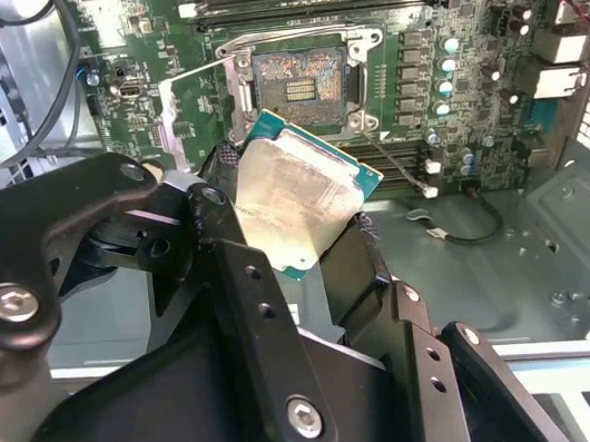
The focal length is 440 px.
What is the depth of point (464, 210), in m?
0.32
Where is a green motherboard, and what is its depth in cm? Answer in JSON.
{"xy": [429, 59], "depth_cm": 27.4}
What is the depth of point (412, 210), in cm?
32.2
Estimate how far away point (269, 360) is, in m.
0.07
